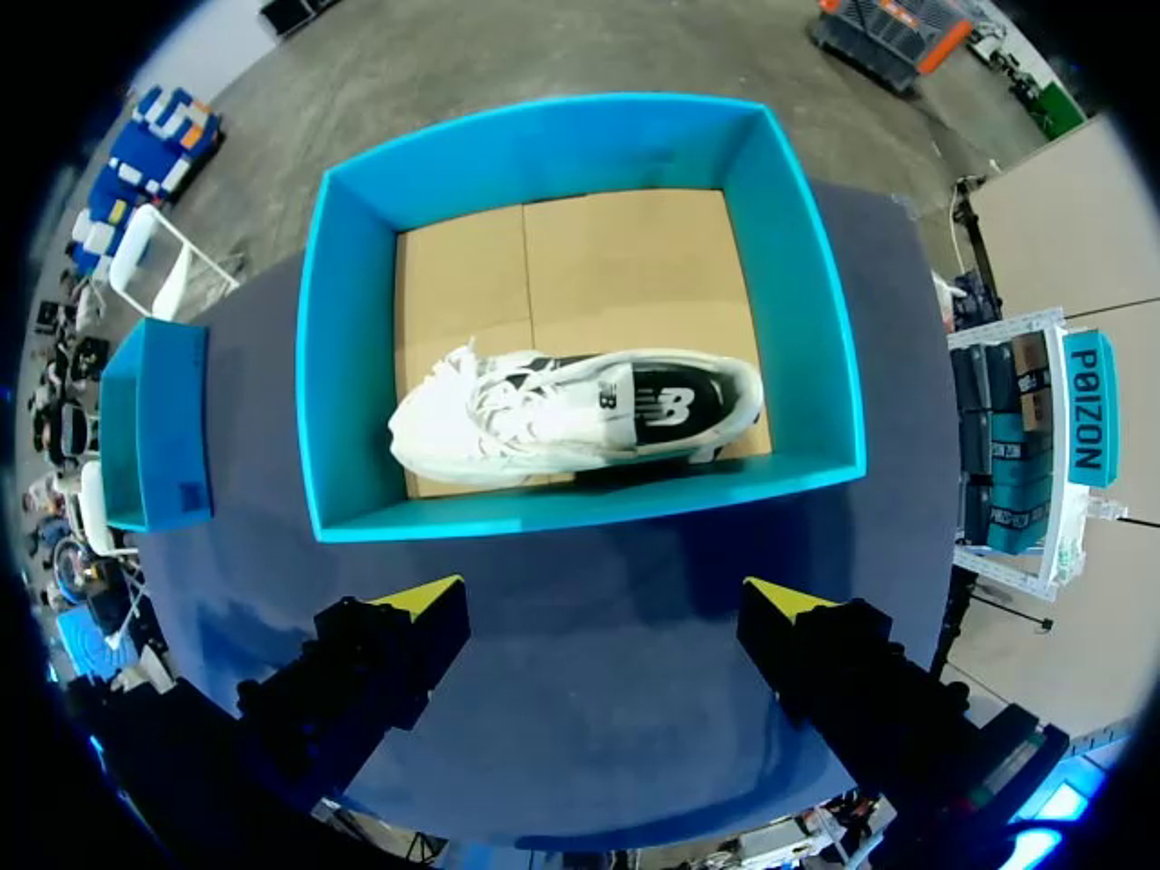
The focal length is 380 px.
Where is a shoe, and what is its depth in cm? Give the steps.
Pixel: (490, 421)
Edges: (574, 471), (577, 358)
Size in pixels = √((577 - 574)² + (471 - 358)²) = 113 px
Physical size ≈ 7.2 cm
Distance from the camera = focal length × physical size / size in pixels = 380 × 7.2 / 113 = 24.2 cm
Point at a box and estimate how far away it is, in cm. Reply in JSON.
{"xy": [553, 149], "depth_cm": 25.2}
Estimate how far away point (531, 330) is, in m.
0.335
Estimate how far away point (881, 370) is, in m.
0.345
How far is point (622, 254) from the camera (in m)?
0.333
